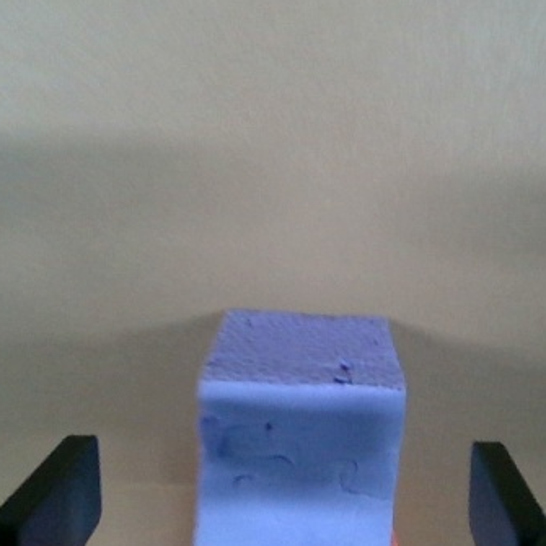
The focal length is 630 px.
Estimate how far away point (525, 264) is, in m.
0.229
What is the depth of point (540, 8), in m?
0.212
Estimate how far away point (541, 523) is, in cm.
11.6
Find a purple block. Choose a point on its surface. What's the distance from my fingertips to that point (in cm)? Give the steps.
Where the fingertips would meet: pixel (286, 473), depth ≈ 16.4 cm
Purple block: pixel (299, 444), depth ≈ 16.8 cm
Forward = object depth - fingertip depth = 16.8 - 16.4 = 0.4 cm
Right of the fingertips ≈ 0.3 cm
Down from the fingertips ≈ -0.6 cm
Straight-line distance = √(forward² + right² + down²) = √(0.4² + 0.3² + (-0.6)²) = 0.8 cm
